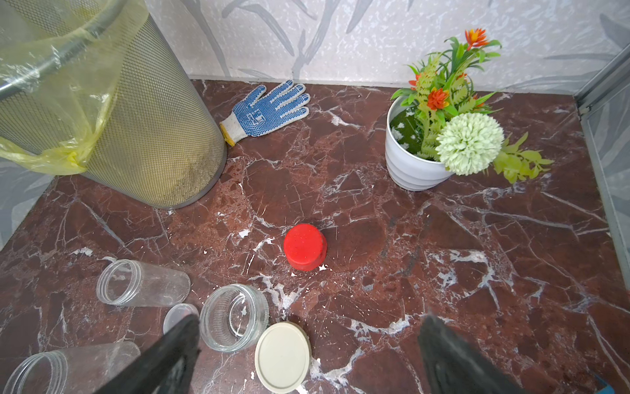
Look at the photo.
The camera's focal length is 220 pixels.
left/right shift for the pot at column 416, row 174:
right: 15.8 cm
fingertips to the pot along approach axis:
24.3 cm
